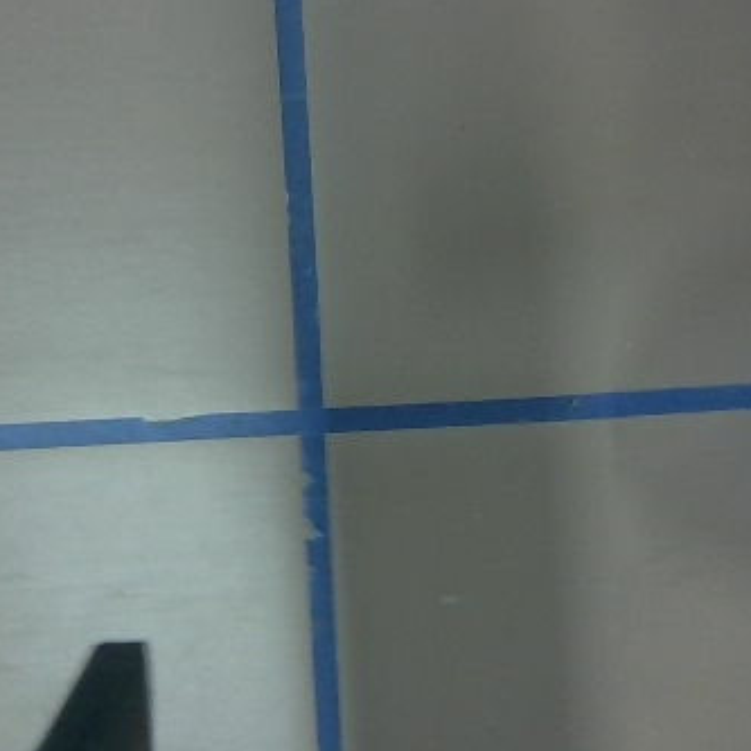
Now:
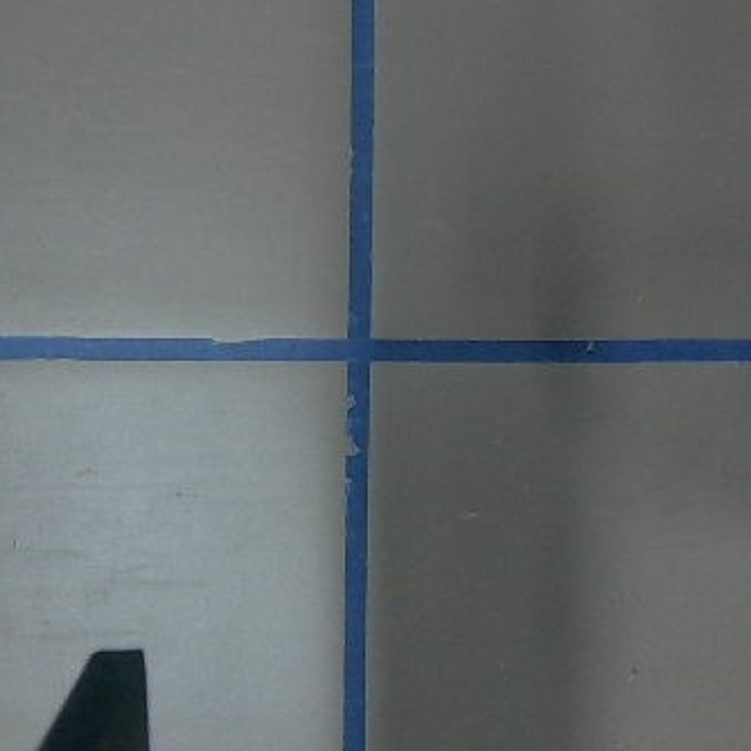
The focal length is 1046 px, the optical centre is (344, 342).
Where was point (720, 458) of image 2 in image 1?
[730, 519]
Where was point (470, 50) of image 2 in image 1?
[419, 72]
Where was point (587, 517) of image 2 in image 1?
[583, 593]
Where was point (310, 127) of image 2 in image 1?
[239, 172]
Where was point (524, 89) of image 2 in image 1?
[484, 113]
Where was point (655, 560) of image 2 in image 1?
[662, 636]
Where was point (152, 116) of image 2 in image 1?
[56, 169]
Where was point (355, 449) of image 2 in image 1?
[315, 533]
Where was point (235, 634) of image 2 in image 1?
[194, 745]
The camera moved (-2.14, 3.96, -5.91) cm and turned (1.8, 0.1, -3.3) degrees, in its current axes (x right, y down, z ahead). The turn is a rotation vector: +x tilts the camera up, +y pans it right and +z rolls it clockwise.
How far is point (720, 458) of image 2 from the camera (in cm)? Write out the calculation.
Same point in image 1: (730, 519)
Lens distortion: small
Without the rotation = (730, 519) rotated by (-1.8, -0.1, 3.3) degrees = (718, 575)
Disparity in y = 575 - 458 = 117 px
Pixels from centre = 575 - 342 = 233 px
Depth = (focal length · move down - pixels from centre · move ahead) / disparity = (1046 · 3.96 - 233 · (-5.91)) / 117 = (4142.16 - (-1377.03)) / 117 = 5519.19 / 117 = 47.2 cm
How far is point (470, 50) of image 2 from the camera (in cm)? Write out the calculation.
Same point in image 1: (419, 72)
Lens distortion: small
Without the rotation = (419, 72) rotated by (-1.8, -0.1, 3.3) degrees = (431, 111)
Disparity in y = 111 - 50 = 61 px
Pixels from centre = 111 - 342 = -231 px
Depth = (focal length · move down - pixels from centre · move ahead) / disparity = (1046 · 3.96 - (-231) · (-5.91)) / 61 = (4142.16 - 1365.21) / 61 = 2776.95 / 61 = 45.5 cm
